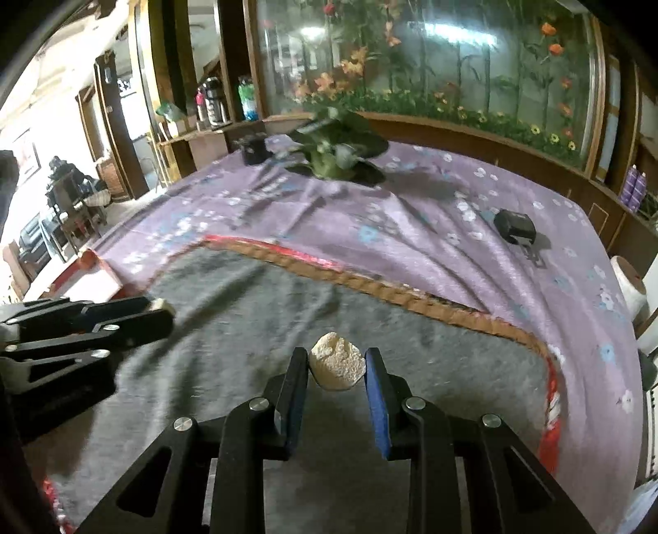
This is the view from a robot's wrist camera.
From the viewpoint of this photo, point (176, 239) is 30 cm away.
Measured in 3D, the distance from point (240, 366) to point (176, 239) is 24 cm.
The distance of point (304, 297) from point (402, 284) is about 8 cm.
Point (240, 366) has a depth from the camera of 17 cm.
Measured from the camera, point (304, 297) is 20 cm away.
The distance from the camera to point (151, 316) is 12 cm.
